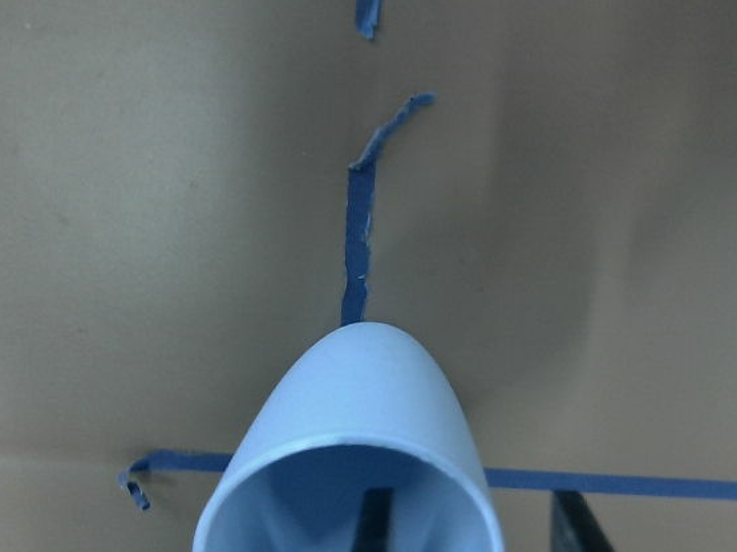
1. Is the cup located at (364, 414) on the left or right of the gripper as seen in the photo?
left
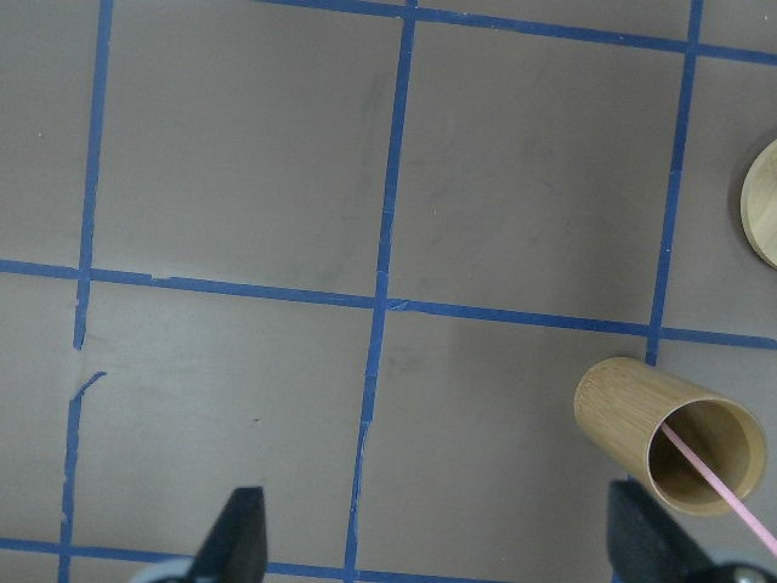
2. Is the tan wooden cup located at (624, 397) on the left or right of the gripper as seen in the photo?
right
